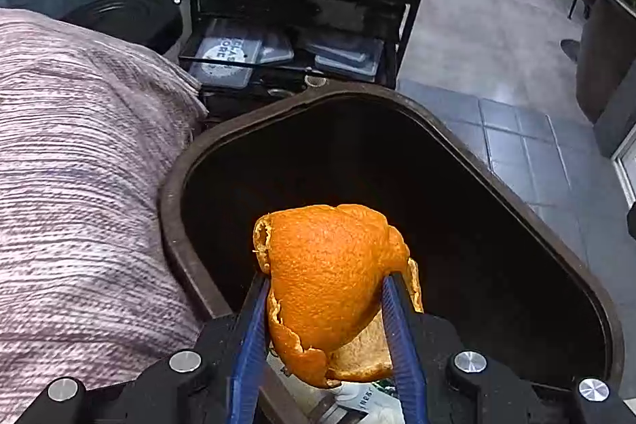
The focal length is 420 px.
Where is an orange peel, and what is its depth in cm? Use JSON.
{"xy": [330, 280], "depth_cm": 10.6}
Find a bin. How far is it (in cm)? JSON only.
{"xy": [567, 267], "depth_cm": 24.6}
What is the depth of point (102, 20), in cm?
71.9
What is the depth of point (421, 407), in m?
0.069
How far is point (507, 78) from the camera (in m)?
1.740
